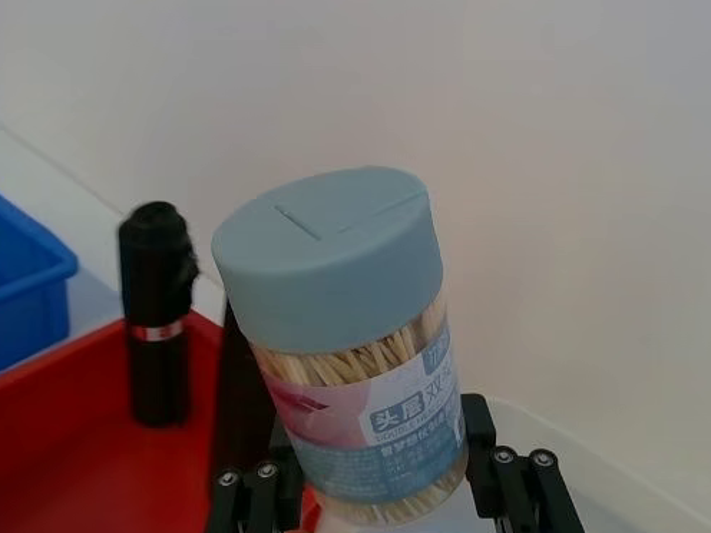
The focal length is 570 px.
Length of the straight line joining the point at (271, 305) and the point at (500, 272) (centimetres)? 26
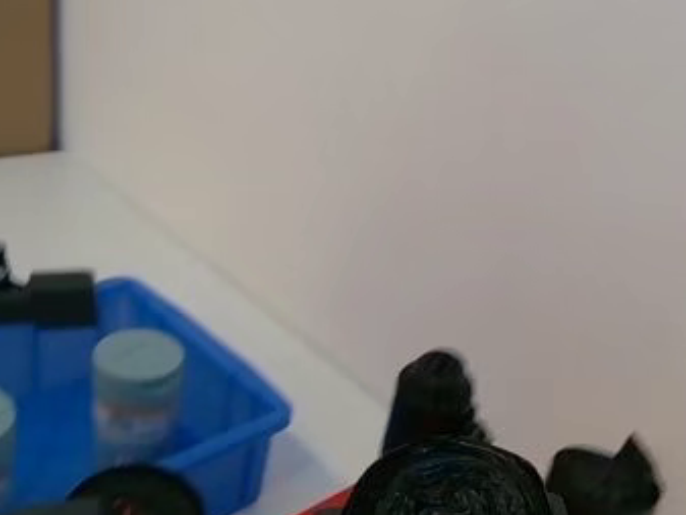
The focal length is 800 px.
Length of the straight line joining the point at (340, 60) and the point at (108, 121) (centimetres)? 34
